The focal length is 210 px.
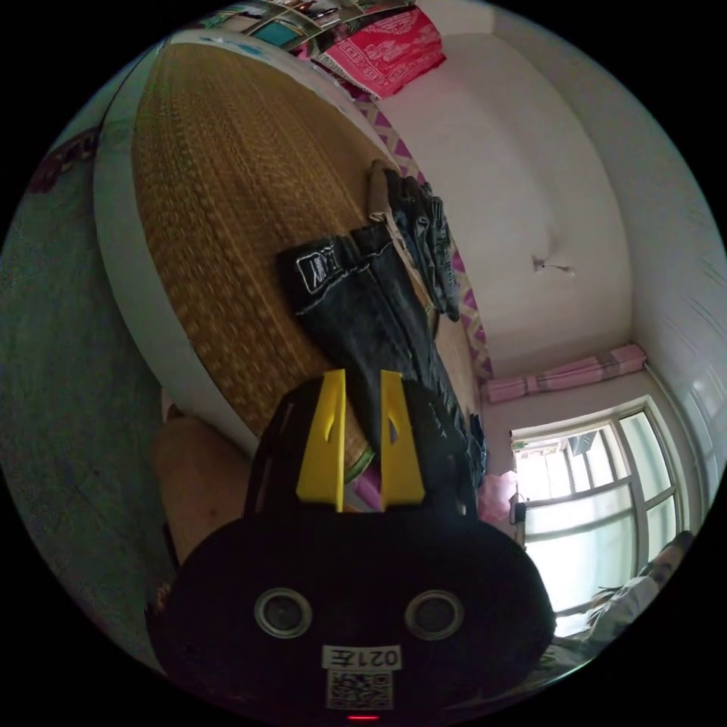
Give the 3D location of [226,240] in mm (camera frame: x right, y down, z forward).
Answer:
(-116, -107, 134)

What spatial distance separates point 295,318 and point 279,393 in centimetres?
6.7

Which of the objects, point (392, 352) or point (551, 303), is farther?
point (551, 303)

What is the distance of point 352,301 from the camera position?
10.12 inches

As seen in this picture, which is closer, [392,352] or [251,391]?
[251,391]

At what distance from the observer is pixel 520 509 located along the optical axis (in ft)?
4.464

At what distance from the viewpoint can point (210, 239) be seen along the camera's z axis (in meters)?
0.126

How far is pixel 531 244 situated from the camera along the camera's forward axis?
1594mm

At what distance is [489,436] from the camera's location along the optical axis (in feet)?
6.775

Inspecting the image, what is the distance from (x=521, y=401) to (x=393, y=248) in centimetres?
252.1

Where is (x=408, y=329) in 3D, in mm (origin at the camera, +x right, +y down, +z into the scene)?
(86, -84, 433)

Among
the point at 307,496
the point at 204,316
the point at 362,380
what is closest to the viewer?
the point at 307,496

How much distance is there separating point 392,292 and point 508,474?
1657mm

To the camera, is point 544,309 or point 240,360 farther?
point 544,309

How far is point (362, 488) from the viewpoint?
0.261 metres

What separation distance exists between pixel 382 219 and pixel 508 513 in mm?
1964

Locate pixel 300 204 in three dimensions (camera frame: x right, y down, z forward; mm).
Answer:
(-86, -216, 221)

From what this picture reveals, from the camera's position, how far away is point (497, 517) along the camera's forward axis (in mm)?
1198

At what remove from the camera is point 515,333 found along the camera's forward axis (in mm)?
2205

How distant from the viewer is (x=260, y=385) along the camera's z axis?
0.170 meters

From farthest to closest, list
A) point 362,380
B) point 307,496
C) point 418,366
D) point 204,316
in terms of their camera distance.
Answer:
point 418,366 > point 362,380 > point 204,316 > point 307,496

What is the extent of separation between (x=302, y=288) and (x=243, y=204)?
0.363 ft

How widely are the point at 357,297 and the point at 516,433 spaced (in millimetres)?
2447
